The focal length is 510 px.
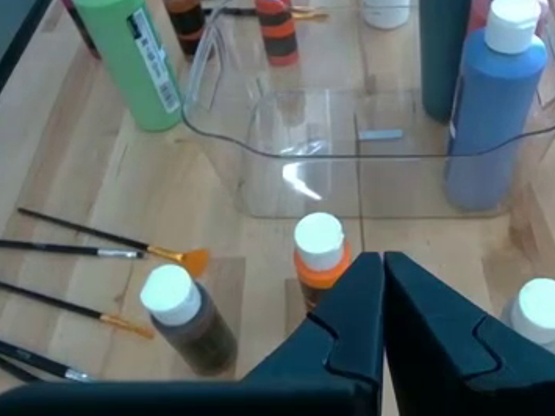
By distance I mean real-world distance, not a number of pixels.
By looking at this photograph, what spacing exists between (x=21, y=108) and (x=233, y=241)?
0.286 metres

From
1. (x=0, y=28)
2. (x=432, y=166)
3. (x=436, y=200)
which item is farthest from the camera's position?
(x=0, y=28)

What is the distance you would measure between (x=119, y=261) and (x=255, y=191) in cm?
12.1

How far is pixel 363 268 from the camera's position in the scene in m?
0.095

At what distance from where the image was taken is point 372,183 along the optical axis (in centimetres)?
34.4

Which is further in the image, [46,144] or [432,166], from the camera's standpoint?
[46,144]

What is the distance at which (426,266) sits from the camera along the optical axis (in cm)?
36.4

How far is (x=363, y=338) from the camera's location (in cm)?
6.8

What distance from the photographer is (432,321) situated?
7.2 cm

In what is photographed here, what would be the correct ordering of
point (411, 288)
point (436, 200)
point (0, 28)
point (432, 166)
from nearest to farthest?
1. point (411, 288)
2. point (432, 166)
3. point (436, 200)
4. point (0, 28)

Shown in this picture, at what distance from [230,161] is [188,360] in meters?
0.131

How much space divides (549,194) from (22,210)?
1.431 feet

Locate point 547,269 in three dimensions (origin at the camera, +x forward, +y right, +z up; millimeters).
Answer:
(345, 195, -45)

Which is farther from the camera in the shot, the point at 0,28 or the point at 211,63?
the point at 0,28

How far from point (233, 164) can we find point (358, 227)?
10.9cm

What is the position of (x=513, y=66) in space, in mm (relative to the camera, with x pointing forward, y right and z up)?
(266, 132, 79)

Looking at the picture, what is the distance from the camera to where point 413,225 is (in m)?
0.384

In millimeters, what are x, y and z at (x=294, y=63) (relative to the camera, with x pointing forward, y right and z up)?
(513, 19, 147)

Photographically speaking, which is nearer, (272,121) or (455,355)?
(455,355)

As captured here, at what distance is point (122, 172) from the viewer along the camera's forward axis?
466 millimetres

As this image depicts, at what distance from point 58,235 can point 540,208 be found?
1.268 feet

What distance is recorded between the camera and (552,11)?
51.2 cm

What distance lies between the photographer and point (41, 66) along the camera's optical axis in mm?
572
